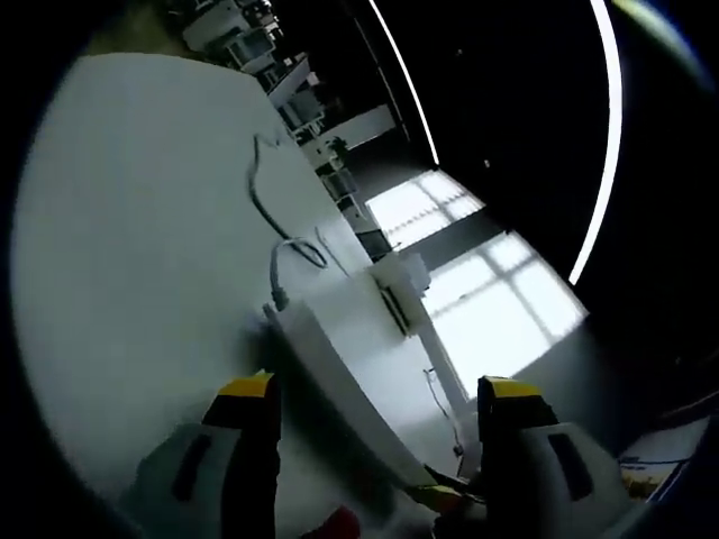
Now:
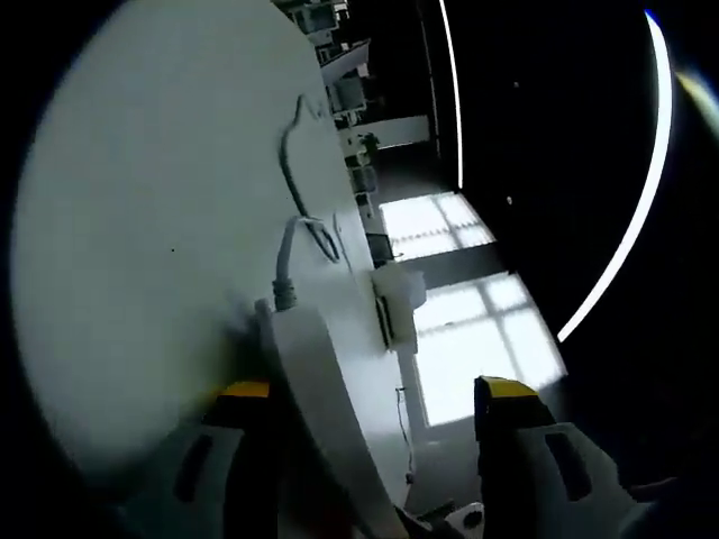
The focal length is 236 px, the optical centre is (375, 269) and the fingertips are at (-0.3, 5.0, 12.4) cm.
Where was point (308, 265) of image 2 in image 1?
[300, 281]
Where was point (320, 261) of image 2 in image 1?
[312, 272]
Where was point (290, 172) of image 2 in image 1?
[263, 205]
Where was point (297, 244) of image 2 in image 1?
[283, 263]
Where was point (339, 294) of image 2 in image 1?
[340, 301]
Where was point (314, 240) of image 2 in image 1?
[300, 256]
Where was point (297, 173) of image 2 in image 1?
[269, 203]
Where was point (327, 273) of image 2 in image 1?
[321, 282]
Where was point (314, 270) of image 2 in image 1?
[307, 282]
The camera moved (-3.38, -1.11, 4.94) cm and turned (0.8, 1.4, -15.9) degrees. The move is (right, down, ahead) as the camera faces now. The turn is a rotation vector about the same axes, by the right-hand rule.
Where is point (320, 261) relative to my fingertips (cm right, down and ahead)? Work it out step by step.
Same point in image 1: (312, 272)
Lens distortion: too large to triangulate
Depth ≈ 30.6 cm
Right of the camera ≈ -7.3 cm
Down from the camera ≈ -1.1 cm
From the fingertips = (right, down, depth) - fingertips = (-7.3, -1.1, 30.6) - (-0.3, 5.0, 12.4) = (-7.0, -6.1, 18.2) cm
Between the fingers? no
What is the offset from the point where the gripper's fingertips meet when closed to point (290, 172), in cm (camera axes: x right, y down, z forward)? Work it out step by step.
Same point in image 1: (263, 205)
Lens distortion: too large to triangulate
Depth ≈ 22.6 cm
Right of the camera ≈ -9.2 cm
Down from the camera ≈ -10.4 cm
From the fingertips = (right, down, depth) - fingertips = (-9.2, -10.4, 22.6) - (-0.3, 5.0, 12.4) = (-8.9, -15.4, 10.2) cm
Between the fingers? no
